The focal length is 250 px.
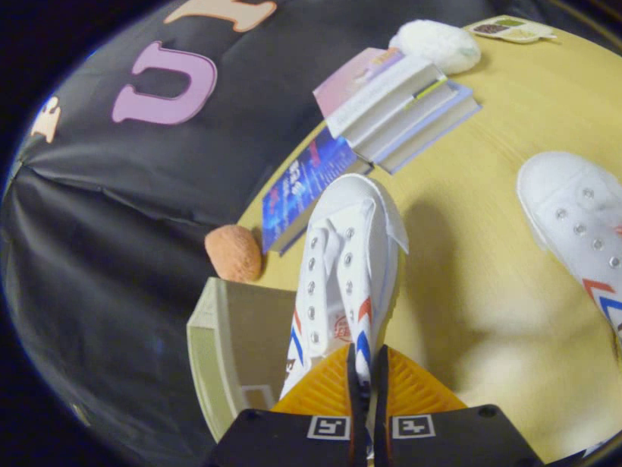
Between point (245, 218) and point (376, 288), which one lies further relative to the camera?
point (245, 218)

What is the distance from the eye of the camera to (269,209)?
51.5 cm

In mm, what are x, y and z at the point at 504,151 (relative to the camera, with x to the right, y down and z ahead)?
(197, -109, 193)

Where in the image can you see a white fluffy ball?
(435, 45)

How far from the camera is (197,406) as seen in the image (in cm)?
50.1

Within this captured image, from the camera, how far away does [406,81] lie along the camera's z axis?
217 millimetres

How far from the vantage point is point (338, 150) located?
14.71 inches

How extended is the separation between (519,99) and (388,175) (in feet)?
0.73

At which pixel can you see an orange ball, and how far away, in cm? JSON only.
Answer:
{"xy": [234, 252], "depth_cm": 50.7}

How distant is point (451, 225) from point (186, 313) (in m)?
0.76

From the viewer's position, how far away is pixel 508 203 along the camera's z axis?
0.594 feet

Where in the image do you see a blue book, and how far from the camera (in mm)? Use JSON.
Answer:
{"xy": [303, 187], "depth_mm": 425}

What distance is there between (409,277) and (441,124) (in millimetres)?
221

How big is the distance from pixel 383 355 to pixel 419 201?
0.706ft

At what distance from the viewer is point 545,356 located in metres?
0.11

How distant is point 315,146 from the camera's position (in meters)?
0.45

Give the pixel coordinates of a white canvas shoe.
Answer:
[344, 275]

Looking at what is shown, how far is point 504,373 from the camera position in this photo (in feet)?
0.44

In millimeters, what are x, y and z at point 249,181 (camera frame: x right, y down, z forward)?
(-206, -193, 790)

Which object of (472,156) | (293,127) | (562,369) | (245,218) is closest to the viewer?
(562,369)

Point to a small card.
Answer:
(511,28)

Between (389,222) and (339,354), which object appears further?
(389,222)

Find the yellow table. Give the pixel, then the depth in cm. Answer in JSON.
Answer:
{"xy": [507, 320], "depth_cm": 15.2}
